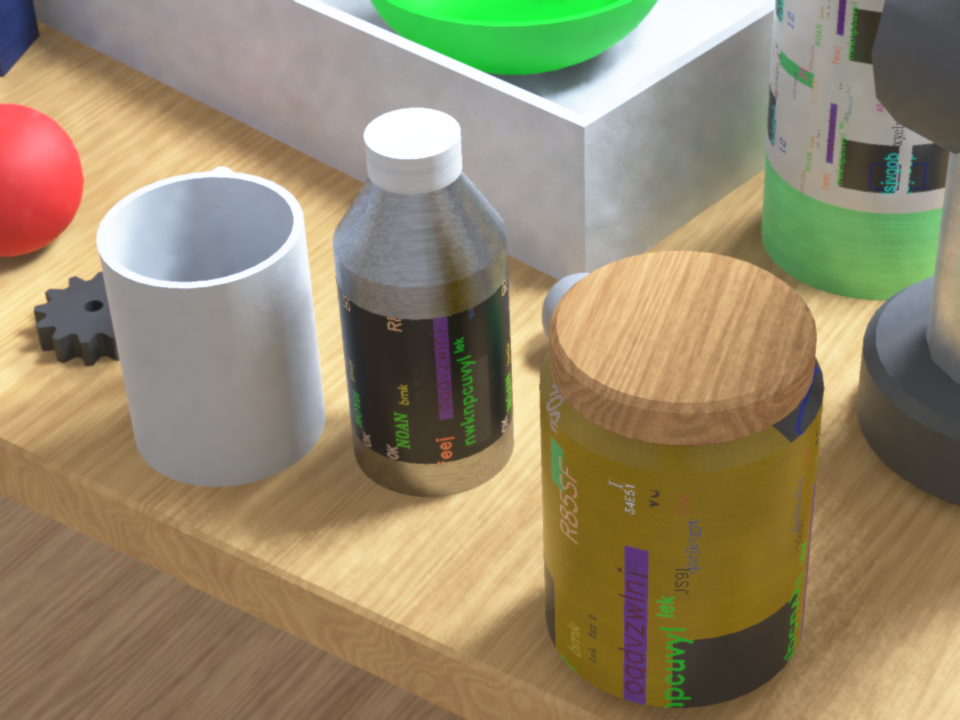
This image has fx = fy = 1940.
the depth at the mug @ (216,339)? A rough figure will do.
634 millimetres
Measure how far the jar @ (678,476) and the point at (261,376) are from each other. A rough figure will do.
182 millimetres
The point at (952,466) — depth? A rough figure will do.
637 millimetres
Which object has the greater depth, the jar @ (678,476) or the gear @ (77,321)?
the gear
